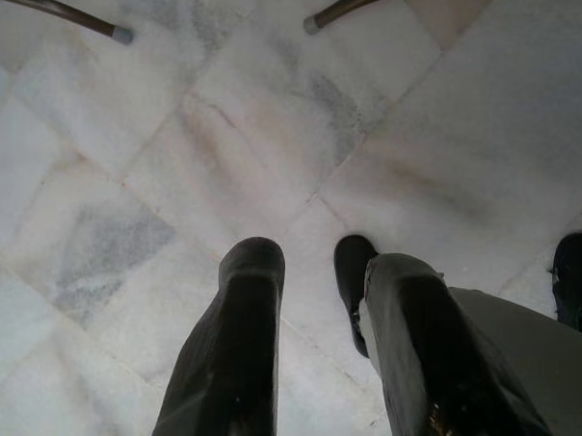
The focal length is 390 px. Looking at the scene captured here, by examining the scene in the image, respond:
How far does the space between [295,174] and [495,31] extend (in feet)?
1.251

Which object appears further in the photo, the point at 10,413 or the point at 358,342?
the point at 10,413

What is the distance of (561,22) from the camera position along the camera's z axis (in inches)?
23.57

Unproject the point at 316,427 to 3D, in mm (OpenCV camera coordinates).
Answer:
(43, 355, 661)

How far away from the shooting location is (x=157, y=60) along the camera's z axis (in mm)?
668

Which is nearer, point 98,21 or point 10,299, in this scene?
point 98,21

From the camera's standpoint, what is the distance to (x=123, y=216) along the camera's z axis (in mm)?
687

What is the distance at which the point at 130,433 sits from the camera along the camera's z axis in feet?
2.294

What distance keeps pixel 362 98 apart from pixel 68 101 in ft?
1.670

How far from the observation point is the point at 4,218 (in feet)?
2.338

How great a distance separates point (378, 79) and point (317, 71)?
98mm

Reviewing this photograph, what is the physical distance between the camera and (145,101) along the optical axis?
67.1 centimetres

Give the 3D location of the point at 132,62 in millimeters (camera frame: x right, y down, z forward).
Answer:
(-272, -268, 673)

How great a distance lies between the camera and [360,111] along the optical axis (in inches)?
24.90

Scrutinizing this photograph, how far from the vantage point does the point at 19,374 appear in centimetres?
71.5

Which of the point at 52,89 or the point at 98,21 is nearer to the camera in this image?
the point at 98,21

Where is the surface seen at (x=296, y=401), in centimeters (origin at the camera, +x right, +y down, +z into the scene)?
(0.9, 31.1, 66.3)

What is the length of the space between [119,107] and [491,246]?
66.2cm

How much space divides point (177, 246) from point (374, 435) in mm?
459

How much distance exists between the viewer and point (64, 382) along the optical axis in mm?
705

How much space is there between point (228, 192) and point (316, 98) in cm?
21.2
